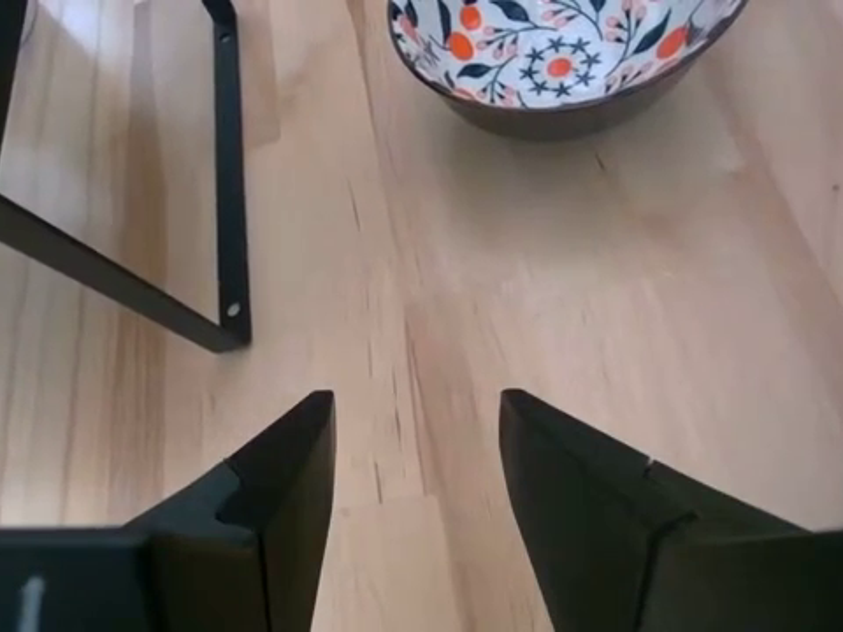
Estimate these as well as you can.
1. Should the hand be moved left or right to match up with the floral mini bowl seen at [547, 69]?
right
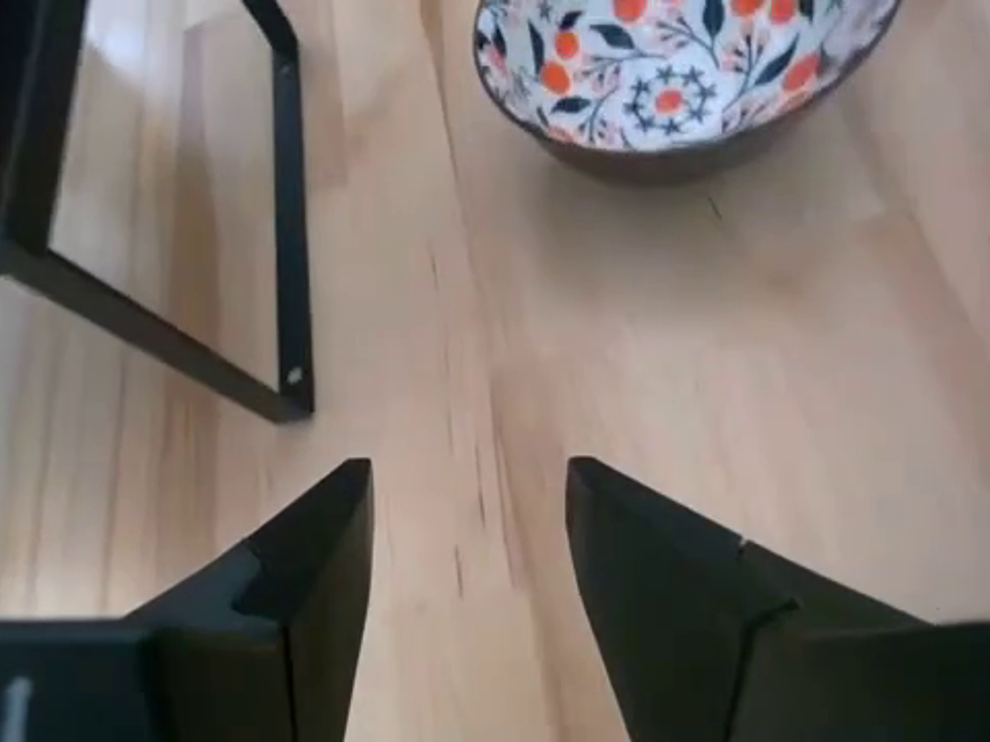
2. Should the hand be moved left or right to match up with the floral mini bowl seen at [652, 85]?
right
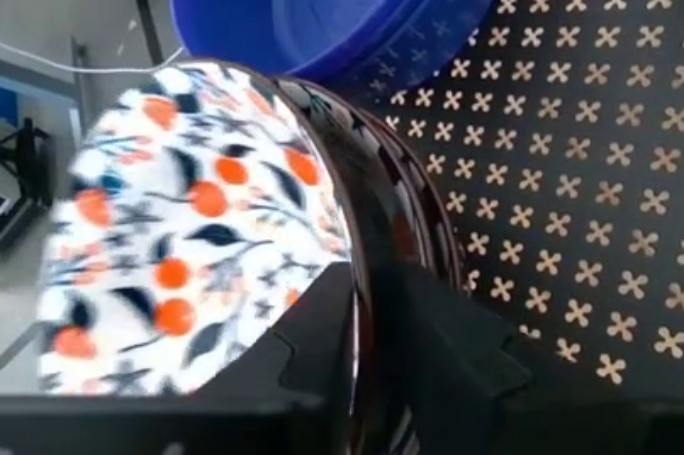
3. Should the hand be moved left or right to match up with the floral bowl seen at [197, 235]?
left
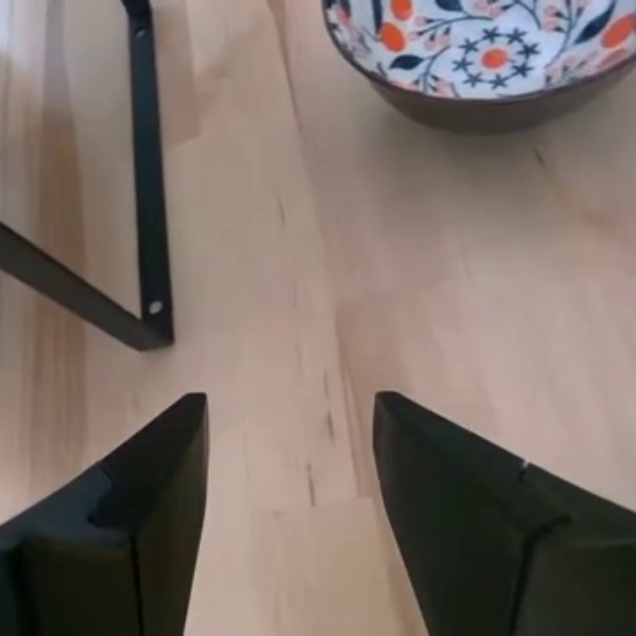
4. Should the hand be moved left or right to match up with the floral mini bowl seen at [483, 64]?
right
